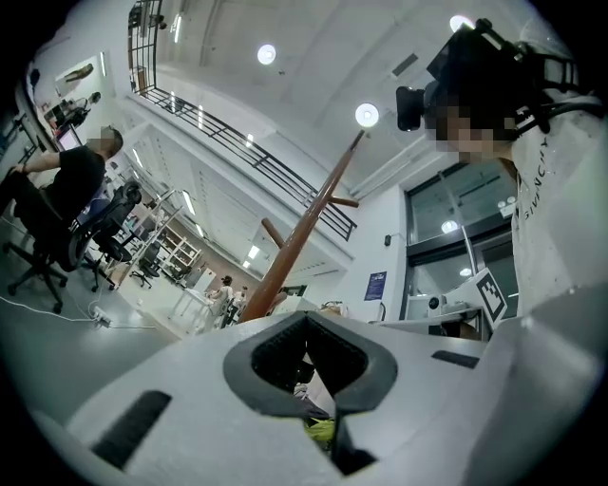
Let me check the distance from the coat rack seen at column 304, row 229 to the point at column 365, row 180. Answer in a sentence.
The point at column 365, row 180 lies at a distance from the coat rack seen at column 304, row 229 of about 3.99 m.

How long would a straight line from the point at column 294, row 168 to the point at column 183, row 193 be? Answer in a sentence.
The direct distance between the point at column 294, row 168 and the point at column 183, row 193 works out to 3.11 m.

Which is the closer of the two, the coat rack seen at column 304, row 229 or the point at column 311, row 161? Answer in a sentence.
Checking the coat rack seen at column 304, row 229 against the point at column 311, row 161, the one with less depth is the coat rack seen at column 304, row 229.

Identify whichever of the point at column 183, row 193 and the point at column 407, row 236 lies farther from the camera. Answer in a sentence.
When the point at column 183, row 193 and the point at column 407, row 236 are compared by camera distance, the farther is the point at column 183, row 193.

